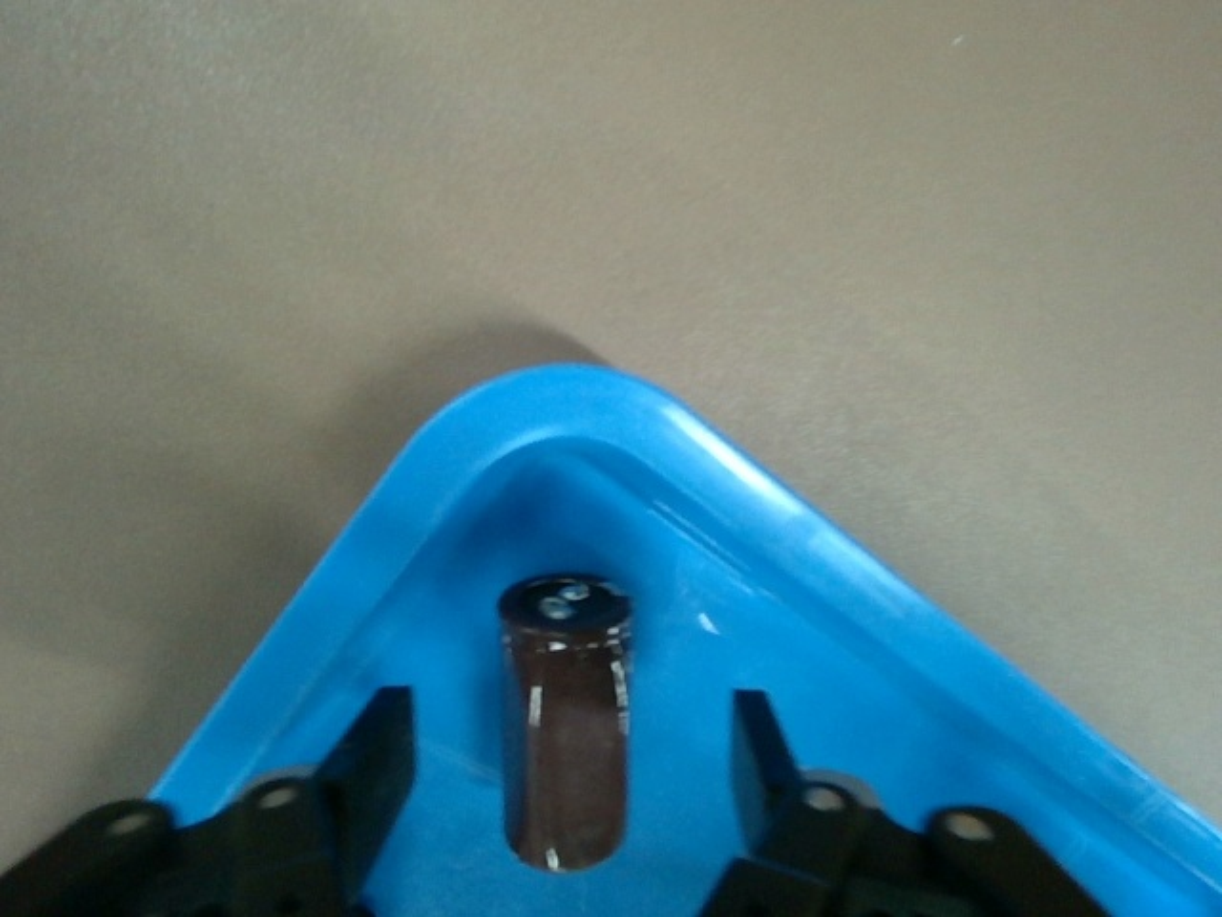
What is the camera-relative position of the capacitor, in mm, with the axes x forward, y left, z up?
(153, 11, -54)
